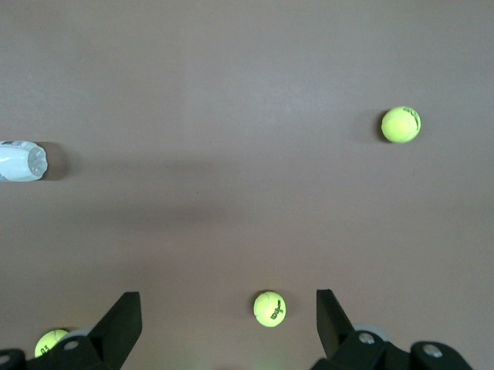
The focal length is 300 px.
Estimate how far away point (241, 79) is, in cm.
56.4
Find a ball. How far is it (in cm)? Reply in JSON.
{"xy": [400, 126], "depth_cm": 54.2}
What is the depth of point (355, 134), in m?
0.595
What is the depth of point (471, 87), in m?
0.584
